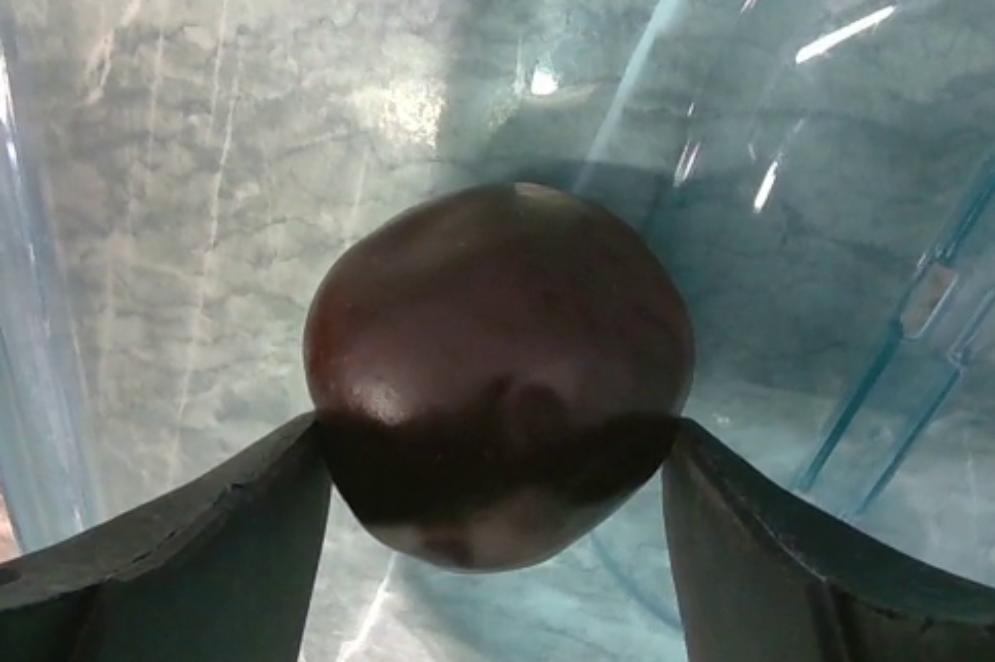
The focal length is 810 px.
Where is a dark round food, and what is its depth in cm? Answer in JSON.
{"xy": [499, 339], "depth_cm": 11.9}
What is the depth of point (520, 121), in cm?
15.0
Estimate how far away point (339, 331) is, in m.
0.126
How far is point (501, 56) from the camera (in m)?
0.144
